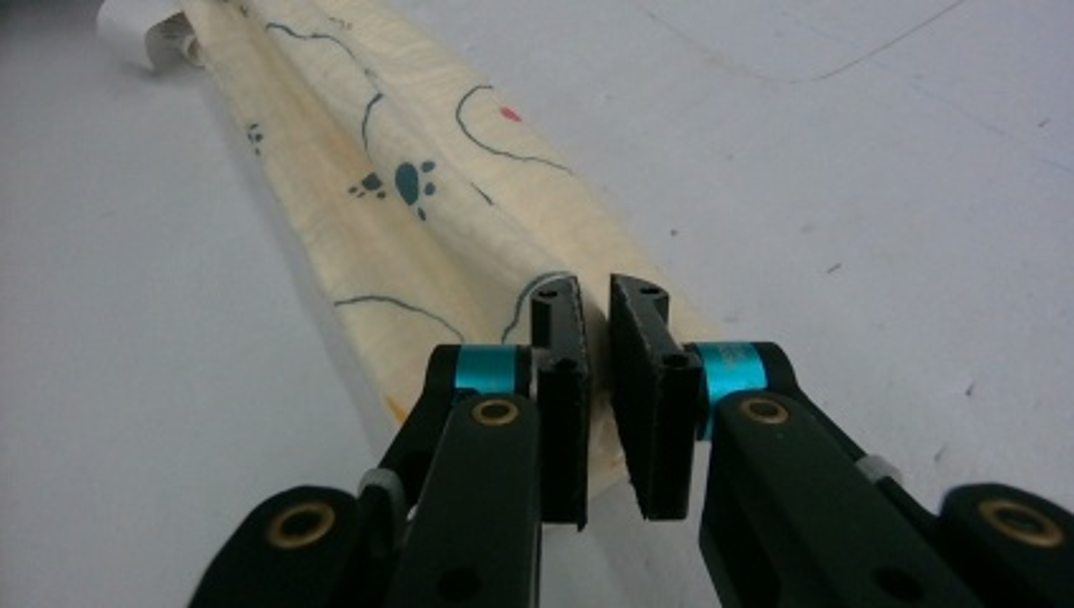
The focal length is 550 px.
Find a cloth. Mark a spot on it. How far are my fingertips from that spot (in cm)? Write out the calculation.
Where the fingertips would meet: at (579, 335), depth ≈ 11.2 cm
Cloth: at (444, 214), depth ≈ 14.6 cm
Ahead = object depth - fingertip depth = 14.6 - 11.2 = 3.4 cm
Right of the fingertips ≈ -3.3 cm
Down from the fingertips ≈ -3.0 cm
Total distance = √(ahead² + right² + down²) = √(3.4² + (-3.3)² + (-3.0)²) = 5.6 cm
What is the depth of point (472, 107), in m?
0.19
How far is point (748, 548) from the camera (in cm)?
6.2
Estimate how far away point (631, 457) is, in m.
0.09
